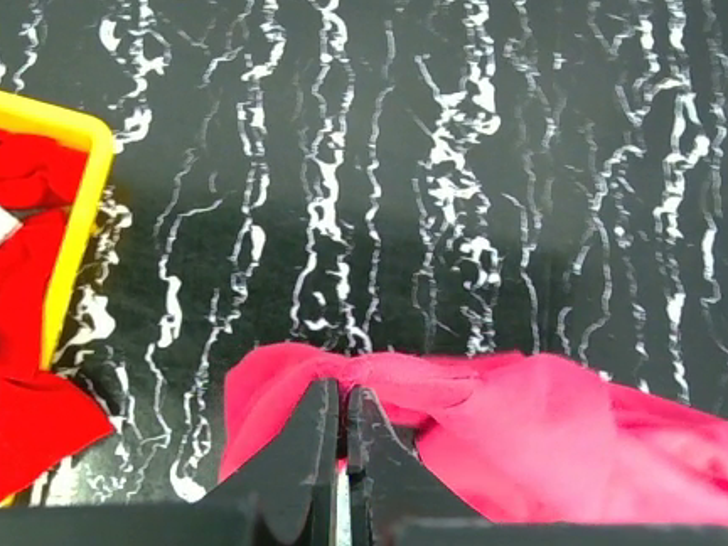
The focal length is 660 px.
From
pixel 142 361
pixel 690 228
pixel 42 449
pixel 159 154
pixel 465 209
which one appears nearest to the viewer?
pixel 42 449

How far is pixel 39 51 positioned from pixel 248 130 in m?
0.163

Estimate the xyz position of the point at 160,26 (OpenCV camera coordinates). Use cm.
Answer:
(-15.9, -19.2, 52.0)

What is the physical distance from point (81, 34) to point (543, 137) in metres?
0.385

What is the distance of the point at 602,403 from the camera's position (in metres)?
0.216

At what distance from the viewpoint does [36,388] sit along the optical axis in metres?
0.378

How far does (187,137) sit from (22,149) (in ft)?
0.383

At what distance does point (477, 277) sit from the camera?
54.1 cm

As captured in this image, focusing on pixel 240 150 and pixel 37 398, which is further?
pixel 240 150

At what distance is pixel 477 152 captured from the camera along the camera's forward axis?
56.5 centimetres

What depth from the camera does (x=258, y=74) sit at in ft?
1.745

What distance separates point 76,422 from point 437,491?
0.366m

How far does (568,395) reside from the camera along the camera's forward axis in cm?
21.3

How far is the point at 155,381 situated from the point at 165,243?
102 millimetres

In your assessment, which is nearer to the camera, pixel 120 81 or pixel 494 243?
pixel 120 81

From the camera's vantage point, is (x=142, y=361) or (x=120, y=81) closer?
(x=142, y=361)

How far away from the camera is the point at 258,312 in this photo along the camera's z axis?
1.612ft

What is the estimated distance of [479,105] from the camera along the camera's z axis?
1.888ft

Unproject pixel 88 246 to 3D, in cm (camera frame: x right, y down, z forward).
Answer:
(-19.9, -1.9, 47.1)

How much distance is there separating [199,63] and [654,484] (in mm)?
444

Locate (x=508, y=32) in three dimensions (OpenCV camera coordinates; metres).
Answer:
(0.128, -0.213, 0.598)

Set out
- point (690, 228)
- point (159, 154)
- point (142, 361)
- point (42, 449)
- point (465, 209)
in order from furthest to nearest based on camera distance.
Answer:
point (690, 228) → point (465, 209) → point (159, 154) → point (142, 361) → point (42, 449)

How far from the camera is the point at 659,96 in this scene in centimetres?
62.6
